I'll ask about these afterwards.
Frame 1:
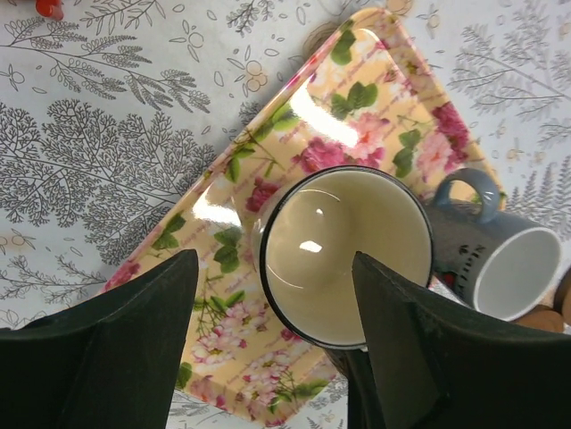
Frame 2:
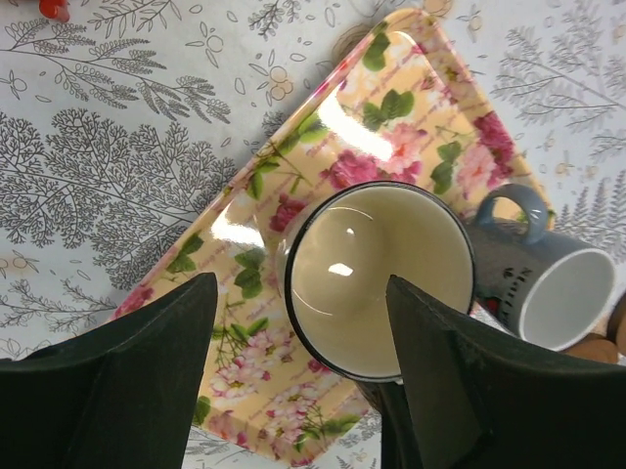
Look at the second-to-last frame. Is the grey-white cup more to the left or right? right
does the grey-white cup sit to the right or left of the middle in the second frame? right
